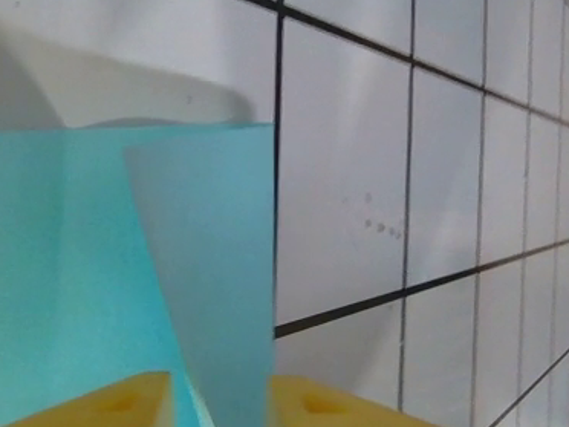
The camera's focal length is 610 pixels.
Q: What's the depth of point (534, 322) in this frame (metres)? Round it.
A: 0.47m
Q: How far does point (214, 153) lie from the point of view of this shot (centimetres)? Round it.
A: 14cm
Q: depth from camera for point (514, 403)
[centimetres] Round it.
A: 44cm
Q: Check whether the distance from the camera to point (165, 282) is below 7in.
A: yes
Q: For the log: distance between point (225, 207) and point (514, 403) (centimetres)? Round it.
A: 36cm
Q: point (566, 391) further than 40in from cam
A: no
